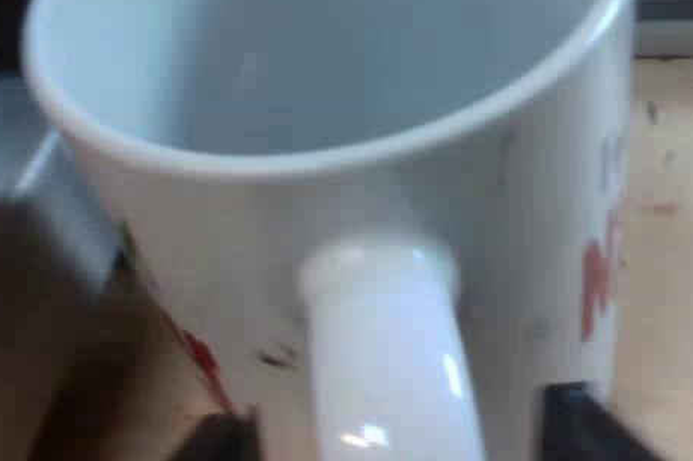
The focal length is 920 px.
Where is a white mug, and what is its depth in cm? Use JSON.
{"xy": [339, 103], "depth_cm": 17.7}
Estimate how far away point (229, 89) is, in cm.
16.2
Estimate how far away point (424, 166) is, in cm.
10.1
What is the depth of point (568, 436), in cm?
10.3
